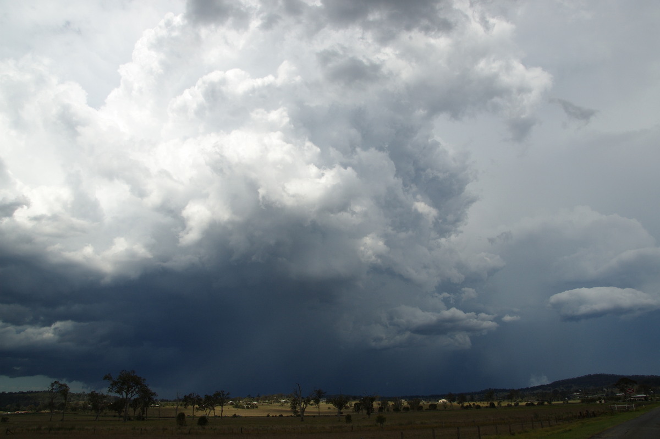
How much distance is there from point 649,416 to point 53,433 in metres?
96.7

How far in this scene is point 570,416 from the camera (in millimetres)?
75125

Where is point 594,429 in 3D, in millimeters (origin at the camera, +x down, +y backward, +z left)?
(23110, -45938, -29092)

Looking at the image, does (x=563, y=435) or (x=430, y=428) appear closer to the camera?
(x=563, y=435)

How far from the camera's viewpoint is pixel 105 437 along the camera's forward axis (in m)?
58.0

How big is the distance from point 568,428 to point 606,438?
51.3ft

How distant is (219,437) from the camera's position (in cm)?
5772

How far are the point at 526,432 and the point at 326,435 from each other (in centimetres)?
2598

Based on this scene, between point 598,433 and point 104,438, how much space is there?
59.8 meters

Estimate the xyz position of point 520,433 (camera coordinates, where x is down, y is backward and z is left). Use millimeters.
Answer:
(23309, -45500, -20736)

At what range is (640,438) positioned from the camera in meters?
36.0

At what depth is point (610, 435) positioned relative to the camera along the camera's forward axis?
129 feet

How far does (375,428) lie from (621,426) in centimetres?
3816

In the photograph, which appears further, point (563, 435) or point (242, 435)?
point (242, 435)

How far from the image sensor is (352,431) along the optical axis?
6881cm

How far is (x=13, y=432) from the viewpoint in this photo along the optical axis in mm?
64812

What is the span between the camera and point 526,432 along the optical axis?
155 feet

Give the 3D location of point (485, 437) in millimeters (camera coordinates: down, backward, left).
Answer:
(22473, -43094, -16069)

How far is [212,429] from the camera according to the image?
7544cm

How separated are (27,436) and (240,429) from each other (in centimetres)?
3107
